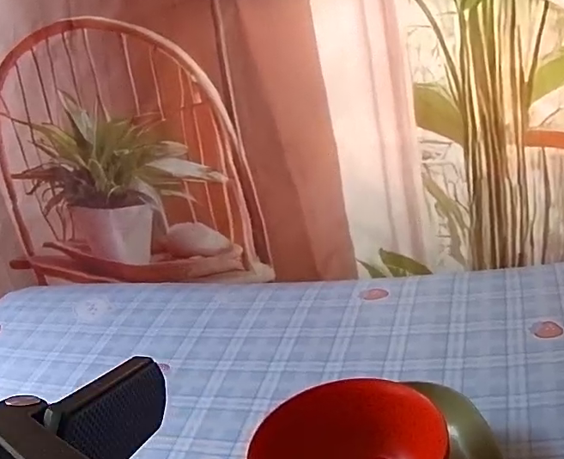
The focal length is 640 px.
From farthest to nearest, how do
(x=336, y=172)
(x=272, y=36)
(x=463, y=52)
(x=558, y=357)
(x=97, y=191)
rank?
(x=97, y=191), (x=336, y=172), (x=272, y=36), (x=463, y=52), (x=558, y=357)

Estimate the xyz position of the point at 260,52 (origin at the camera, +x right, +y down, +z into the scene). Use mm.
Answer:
(-26, -190, 679)

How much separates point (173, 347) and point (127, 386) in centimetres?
51.1

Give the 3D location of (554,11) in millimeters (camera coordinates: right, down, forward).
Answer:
(256, -210, 551)

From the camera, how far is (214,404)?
1.739 feet

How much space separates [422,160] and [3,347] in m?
0.515

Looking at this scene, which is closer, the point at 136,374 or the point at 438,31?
the point at 136,374

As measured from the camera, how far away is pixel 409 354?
53.3cm

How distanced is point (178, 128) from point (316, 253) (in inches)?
8.85

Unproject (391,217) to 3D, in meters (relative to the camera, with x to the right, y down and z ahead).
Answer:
(0.123, -0.013, 0.725)

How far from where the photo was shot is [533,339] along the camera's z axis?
1.664 feet

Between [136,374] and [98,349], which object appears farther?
[98,349]

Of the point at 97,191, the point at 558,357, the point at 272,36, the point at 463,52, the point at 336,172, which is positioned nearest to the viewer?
the point at 558,357

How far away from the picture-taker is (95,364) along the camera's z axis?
2.026 feet

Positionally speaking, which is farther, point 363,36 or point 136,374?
point 363,36

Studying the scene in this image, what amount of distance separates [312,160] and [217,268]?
0.207m

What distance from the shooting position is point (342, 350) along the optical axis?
0.562 meters

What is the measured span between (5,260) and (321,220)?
0.557 m

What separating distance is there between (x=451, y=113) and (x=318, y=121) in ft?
0.480

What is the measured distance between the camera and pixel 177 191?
0.801m

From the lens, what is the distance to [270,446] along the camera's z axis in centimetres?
37.9

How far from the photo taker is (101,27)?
2.377 ft

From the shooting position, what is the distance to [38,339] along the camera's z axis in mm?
685
